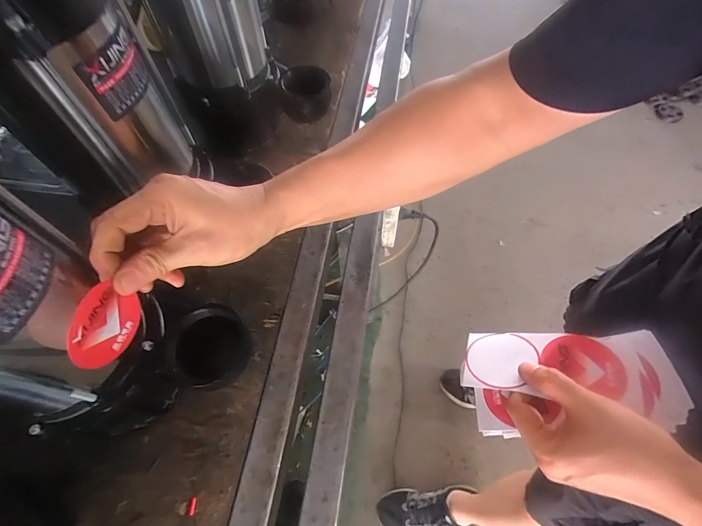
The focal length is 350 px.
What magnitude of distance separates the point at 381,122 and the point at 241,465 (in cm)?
36.2

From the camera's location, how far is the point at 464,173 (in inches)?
13.63

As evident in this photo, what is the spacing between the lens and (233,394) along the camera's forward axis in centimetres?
38.7

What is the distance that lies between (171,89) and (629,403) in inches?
24.55

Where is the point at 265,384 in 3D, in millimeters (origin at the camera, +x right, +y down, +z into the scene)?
(-95, 135, 393)

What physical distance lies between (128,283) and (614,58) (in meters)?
0.376

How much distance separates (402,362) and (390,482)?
14.44 inches

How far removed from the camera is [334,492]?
346mm

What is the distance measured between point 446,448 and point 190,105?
1.145 meters

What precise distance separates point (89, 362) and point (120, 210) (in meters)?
0.108

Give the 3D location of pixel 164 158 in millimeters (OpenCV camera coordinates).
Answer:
(-205, -116, 388)

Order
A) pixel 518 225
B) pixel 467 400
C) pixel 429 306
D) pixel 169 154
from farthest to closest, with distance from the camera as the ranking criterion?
pixel 518 225
pixel 429 306
pixel 467 400
pixel 169 154

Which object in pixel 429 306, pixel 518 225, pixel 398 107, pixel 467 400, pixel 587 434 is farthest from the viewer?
pixel 518 225

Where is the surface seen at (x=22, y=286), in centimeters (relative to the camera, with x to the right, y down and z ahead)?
(-19.2, 1.4, 20.6)

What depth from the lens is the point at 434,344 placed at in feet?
4.181

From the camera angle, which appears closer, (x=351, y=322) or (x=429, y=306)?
(x=351, y=322)

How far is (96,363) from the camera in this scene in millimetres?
251

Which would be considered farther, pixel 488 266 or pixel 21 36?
pixel 488 266

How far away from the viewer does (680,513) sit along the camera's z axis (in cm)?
23.8

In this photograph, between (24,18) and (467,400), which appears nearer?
(24,18)

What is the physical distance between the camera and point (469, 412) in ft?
3.828

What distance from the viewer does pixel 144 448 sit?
36.8cm

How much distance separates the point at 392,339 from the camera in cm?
127.4
